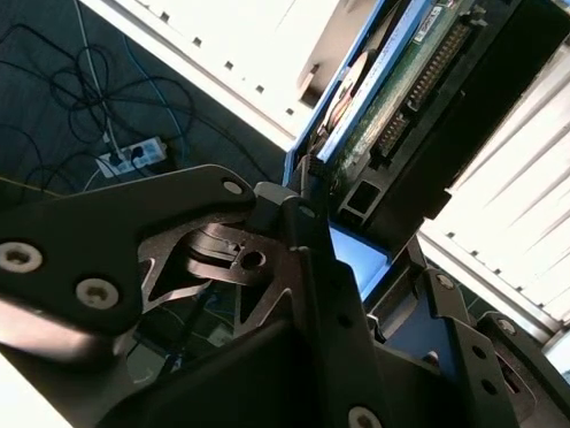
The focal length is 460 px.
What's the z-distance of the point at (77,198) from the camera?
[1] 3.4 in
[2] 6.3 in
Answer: [1]
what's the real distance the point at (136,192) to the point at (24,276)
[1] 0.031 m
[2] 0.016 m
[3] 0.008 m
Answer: [1]
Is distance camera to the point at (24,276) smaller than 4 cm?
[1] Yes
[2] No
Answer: [2]
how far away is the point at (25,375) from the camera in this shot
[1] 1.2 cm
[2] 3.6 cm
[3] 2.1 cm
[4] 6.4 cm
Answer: [4]
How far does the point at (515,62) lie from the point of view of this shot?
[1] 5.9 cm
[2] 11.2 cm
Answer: [2]
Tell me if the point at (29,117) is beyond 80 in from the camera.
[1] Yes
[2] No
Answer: [2]
